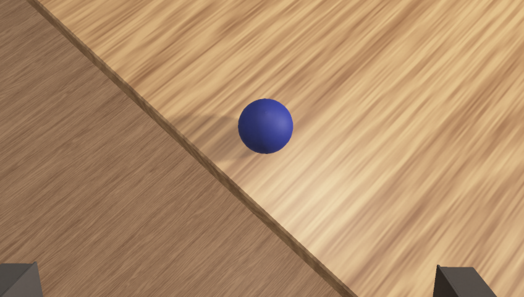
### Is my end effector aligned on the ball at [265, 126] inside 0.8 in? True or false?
true

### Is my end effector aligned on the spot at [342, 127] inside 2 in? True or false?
false

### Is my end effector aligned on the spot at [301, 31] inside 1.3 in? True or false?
false

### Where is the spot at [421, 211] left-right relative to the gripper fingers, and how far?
Roughly 12.6 cm right.

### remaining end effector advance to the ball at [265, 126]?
It's 20.1 cm.

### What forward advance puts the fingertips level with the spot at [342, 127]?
24.9 cm or so.

